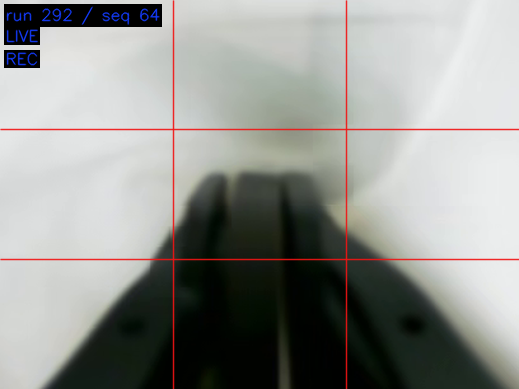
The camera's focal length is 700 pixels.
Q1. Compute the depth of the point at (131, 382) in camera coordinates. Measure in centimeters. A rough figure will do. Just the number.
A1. 7

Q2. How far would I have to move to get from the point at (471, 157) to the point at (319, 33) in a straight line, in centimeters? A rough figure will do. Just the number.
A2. 4

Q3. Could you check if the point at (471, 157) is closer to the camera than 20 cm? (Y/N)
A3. Y

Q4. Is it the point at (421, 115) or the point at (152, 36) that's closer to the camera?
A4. point at (421, 115)

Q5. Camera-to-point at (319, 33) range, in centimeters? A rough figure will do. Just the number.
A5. 15

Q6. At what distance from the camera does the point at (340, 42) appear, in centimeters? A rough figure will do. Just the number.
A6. 15

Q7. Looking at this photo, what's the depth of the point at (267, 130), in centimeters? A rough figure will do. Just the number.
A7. 15

